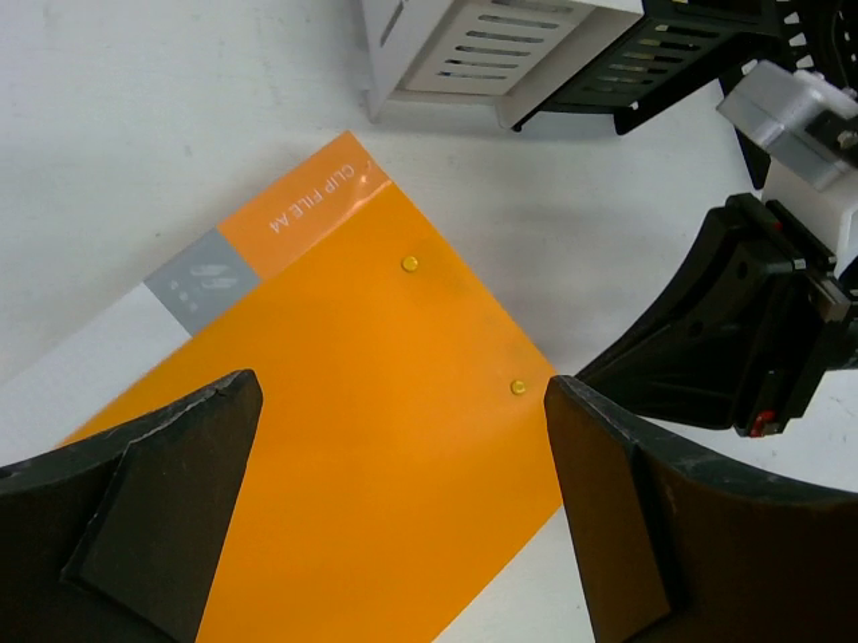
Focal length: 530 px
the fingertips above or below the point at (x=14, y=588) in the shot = above
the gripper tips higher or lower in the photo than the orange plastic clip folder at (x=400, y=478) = higher
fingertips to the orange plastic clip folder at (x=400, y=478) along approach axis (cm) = 2.4
